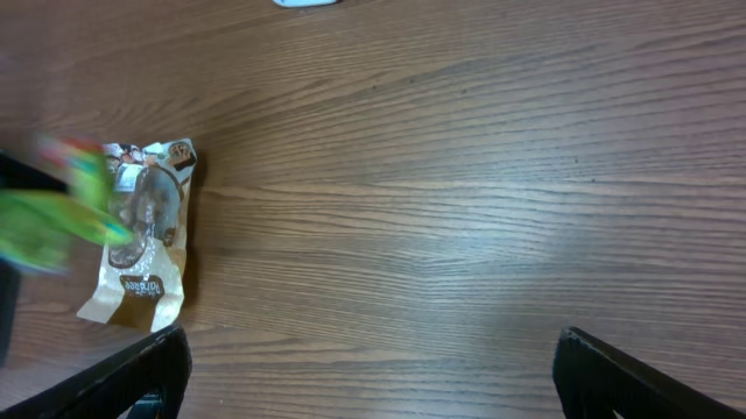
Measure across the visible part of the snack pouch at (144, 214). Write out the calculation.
Physical span ≈ 22.5 cm
Edges: (127, 325), (156, 143)
Apparent span = sqrt((156 - 127)^2 + (325 - 143)^2) = 184 px
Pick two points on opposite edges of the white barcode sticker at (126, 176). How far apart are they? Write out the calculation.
Physical span ≈ 3.6 cm
Edges: (121, 191), (132, 165)
Apparent span = sqrt((132 - 121)^2 + (191 - 165)^2) = 28 px
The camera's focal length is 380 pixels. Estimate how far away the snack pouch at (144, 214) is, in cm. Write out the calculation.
Distance from the camera = focal length * physical span / apparent span = 380 * 22.5 / 184 = 46.5 cm
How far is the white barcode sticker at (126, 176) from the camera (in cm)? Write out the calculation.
Distance from the camera = focal length * physical span / apparent span = 380 * 3.6 / 28 = 48.9 cm
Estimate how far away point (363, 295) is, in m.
0.38
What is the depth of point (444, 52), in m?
0.38
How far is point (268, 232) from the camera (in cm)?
42.6
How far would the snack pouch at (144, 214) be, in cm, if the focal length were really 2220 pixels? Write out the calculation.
Distance from the camera = focal length * physical span / apparent span = 2220 * 22.5 / 184 = 271.5 cm
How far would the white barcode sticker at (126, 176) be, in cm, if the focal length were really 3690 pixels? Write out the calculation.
Distance from the camera = focal length * physical span / apparent span = 3690 * 3.6 / 28 = 474.4 cm
